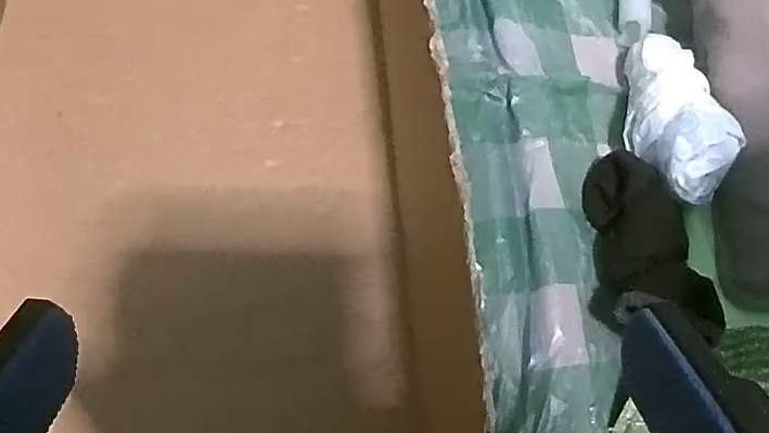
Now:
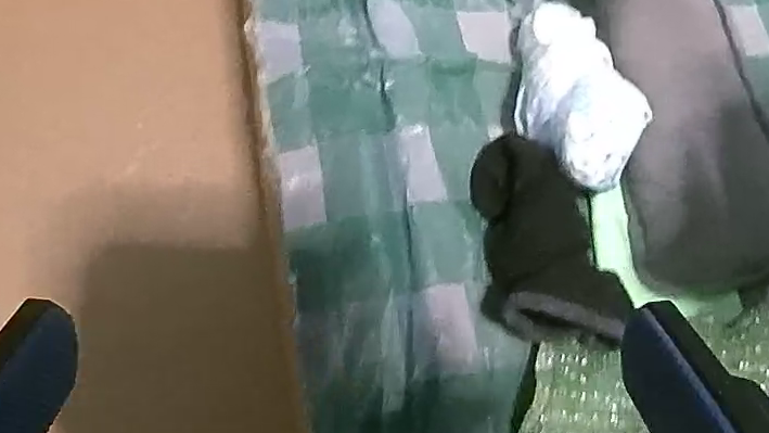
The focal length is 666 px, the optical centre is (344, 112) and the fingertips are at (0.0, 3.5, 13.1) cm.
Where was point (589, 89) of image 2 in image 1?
[693, 115]
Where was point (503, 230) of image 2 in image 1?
[614, 237]
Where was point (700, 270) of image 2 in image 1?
out of view
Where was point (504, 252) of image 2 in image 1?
[613, 257]
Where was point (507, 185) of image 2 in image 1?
[616, 197]
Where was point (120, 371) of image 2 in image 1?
[253, 363]
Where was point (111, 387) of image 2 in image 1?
[244, 374]
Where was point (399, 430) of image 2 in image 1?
[514, 414]
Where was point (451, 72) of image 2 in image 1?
[567, 91]
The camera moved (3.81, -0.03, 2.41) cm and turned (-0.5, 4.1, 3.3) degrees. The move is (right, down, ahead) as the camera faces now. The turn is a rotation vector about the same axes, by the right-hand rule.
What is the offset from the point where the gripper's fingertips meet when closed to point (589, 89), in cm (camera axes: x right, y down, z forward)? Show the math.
Same point in image 1: (693, 115)
Lens distortion: too large to triangulate
Depth ~ 25.5 cm
Right of the camera ~ 9.8 cm
Down from the camera ~ -0.9 cm
From the fingertips = (right, down, depth) - fingertips = (9.8, -0.9, 25.5) - (0.0, 3.5, 13.1) = (9.8, -4.4, 12.4) cm
Between the fingers? no
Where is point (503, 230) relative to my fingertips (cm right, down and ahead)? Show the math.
Same point in image 1: (614, 237)
Lens distortion: too large to triangulate
Depth ~ 25.3 cm
Right of the camera ~ 6.2 cm
Down from the camera ~ 4.6 cm
From the fingertips = (right, down, depth) - fingertips = (6.2, 4.6, 25.3) - (0.0, 3.5, 13.1) = (6.2, 1.1, 12.2) cm
Between the fingers? no
